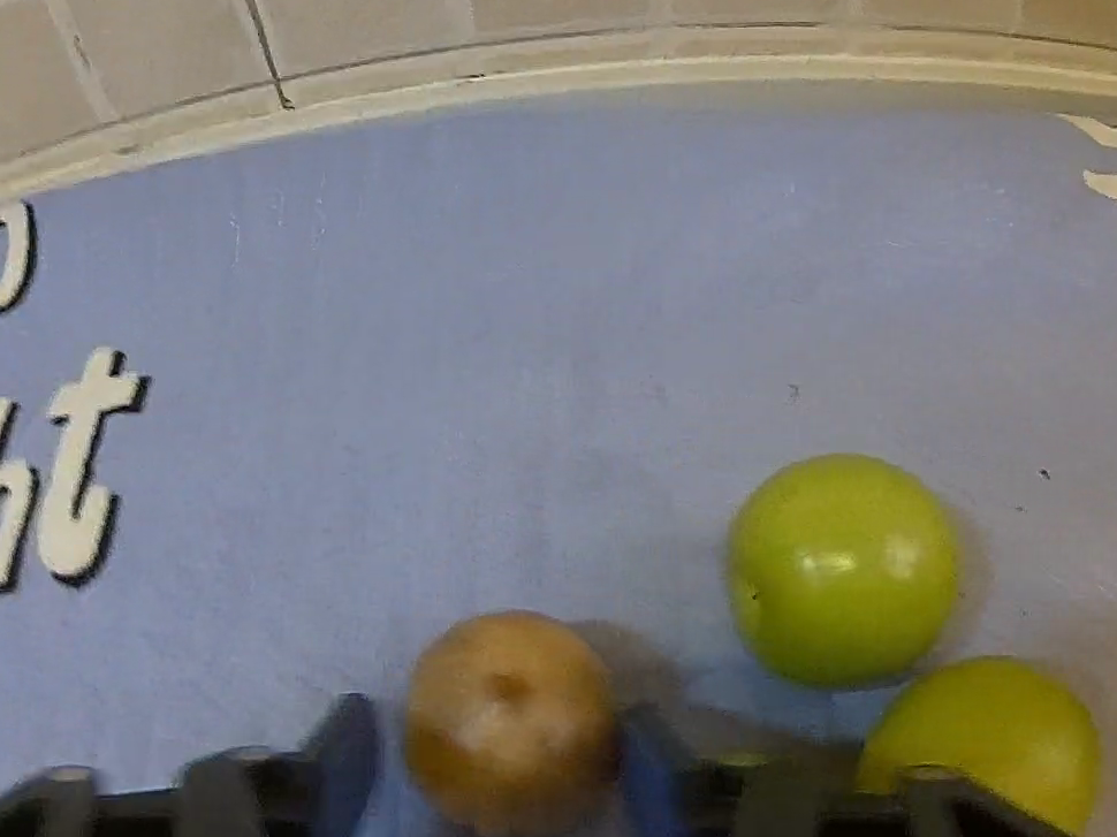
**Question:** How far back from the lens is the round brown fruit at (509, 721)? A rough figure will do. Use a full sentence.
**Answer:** Looking through the camera, the round brown fruit at (509, 721) is about 13cm away.

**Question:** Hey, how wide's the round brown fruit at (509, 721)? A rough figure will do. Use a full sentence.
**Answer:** The true width of the round brown fruit at (509, 721) is 3cm.

